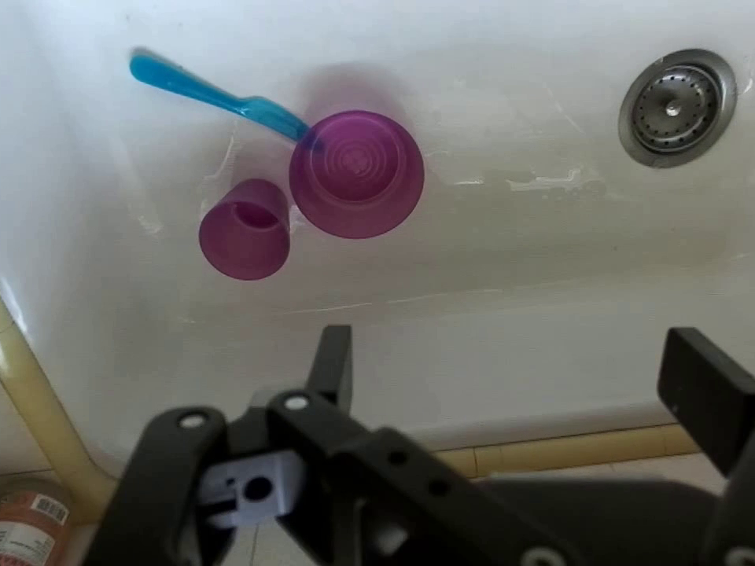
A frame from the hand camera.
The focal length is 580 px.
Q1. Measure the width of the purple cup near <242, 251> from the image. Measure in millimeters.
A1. Probably around 78 millimeters.

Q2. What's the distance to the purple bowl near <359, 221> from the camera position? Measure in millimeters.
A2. I'd estimate 549 millimeters.

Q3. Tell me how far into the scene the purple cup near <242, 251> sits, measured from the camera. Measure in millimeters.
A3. About 526 millimeters from the camera.

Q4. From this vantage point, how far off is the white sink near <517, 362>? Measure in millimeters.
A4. It's about 581 millimeters away.

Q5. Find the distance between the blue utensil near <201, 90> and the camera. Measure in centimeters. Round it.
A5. 50 centimeters.

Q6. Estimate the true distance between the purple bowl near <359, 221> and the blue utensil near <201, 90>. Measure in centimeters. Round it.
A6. About 18 centimeters, straight-line.

